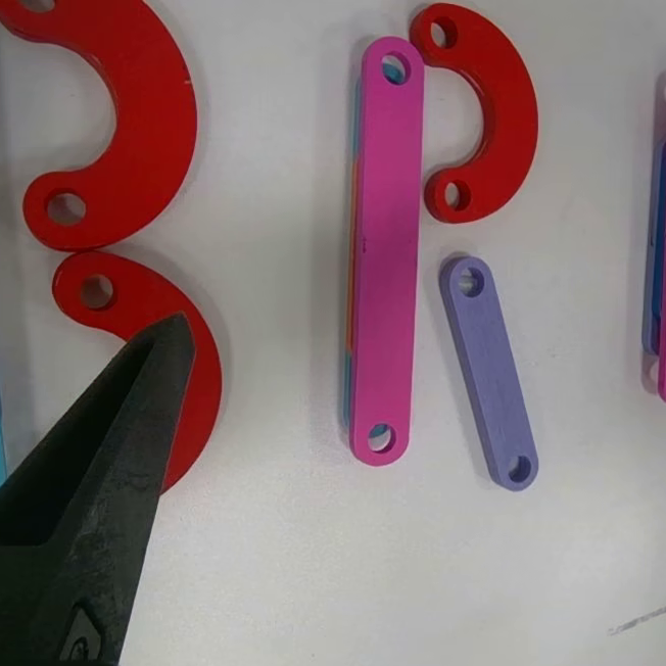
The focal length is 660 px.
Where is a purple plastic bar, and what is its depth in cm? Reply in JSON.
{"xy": [469, 289], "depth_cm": 22.8}
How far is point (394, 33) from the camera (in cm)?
20.7
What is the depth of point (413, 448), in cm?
22.8
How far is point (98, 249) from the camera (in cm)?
17.7
